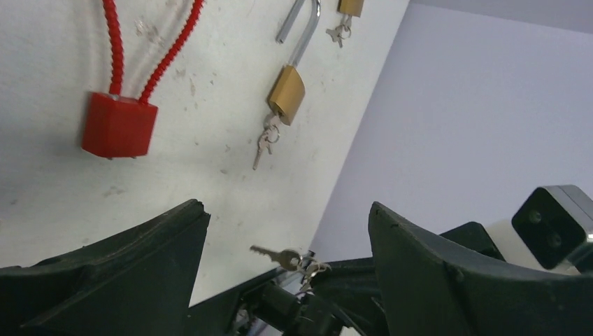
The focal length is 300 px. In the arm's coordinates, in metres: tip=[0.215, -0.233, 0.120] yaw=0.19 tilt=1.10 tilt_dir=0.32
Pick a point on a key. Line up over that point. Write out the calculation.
Key: pixel (289, 258)
Where the gripper would land: (149, 149)
Gap right in the image ≈ -0.001 m
Gap up in the image ≈ -0.048 m
Image right, in the arm's axes = (cos(yaw), sin(yaw)) = (cos(0.19), sin(0.19)) = (0.982, 0.189)
Image up, in the arm's axes = (-sin(yaw), cos(yaw)) = (-0.189, 0.982)
Move = gap right × image right + gap up × image up = -0.001 × (0.982, 0.189) + (-0.048) × (-0.189, 0.982) = (0.008, -0.047) m
Goal = tip + move = (0.215, -0.233) + (0.008, -0.047) = (0.223, -0.280) m
Distance to move = √(0.008² + (-0.047)²) = 0.048 m
Lined up already (within 0.02 m)? 0.048 ≥ 0.02, so no
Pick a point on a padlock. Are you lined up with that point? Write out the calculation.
Padlock: pixel (287, 94)
Where the gripper would land: (149, 149)
Gap right in the image ≈ 0.168 m
Gap up in the image ≈ -0.049 m, ignoring height (the point only appears above the landing spot because of the viewpoint)
Image right, in the arm's axes = (cos(yaw), sin(yaw)) = (cos(0.19), sin(0.19)) = (0.982, 0.189)
Image up, in the arm's axes = (-sin(yaw), cos(yaw)) = (-0.189, 0.982)
Move = gap right × image right + gap up × image up = 0.168 × (0.982, 0.189) + (-0.049) × (-0.189, 0.982) = (0.174, -0.016) m
Goal = tip + move = (0.215, -0.233) + (0.174, -0.016) = (0.389, -0.249) m
Distance to move = √(0.174² + (-0.016)²) = 0.175 m
Lined up (within 0.02 m)? 0.175 ≥ 0.02, so no
